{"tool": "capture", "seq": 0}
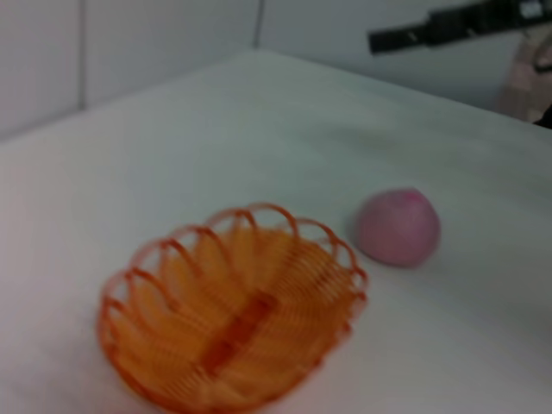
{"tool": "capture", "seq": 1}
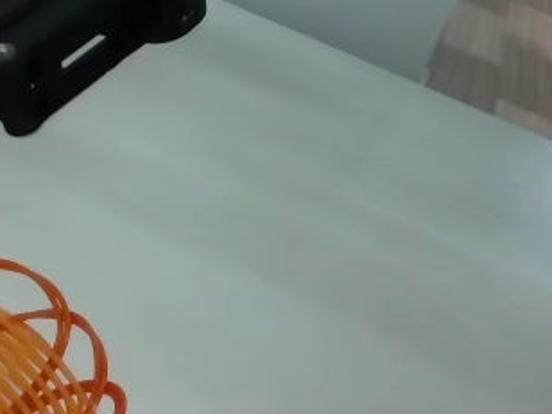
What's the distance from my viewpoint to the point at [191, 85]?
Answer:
64.3 centimeters
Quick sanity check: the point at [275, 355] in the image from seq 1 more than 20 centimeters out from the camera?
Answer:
Yes
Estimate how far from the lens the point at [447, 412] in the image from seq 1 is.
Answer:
43.5 centimeters
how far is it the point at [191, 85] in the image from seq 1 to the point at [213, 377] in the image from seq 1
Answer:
28.1 centimeters
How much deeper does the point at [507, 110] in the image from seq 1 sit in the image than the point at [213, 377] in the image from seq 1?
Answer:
272.4 centimeters
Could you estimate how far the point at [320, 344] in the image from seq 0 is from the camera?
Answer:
28.0 centimeters
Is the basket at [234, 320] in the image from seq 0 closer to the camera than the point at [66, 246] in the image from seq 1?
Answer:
Yes
